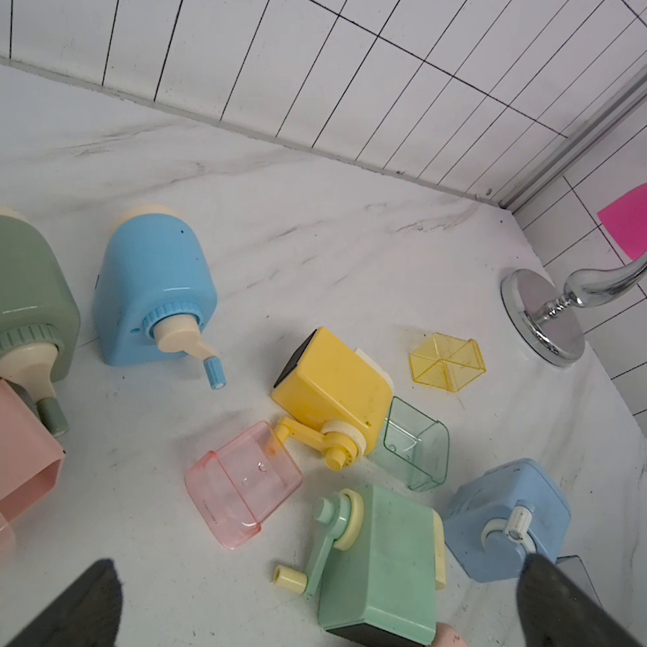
Quick check: fingertips to the yellow tray at (447, 362), along the approach axis, how far?

11.8 inches.

What's the horizontal offset of the green tray at (412, 442) from the tool tip in this view?

Right by 3.8 inches.

Am I closer to the pink tray at (242, 484) or to the yellow sharpener?

The pink tray.

Relative to the hand, does the yellow tray at (447, 362) fall on the left or right?

Right.

Tell me the distance from the viewpoint to the green tray at (412, 442).

15.2 inches.

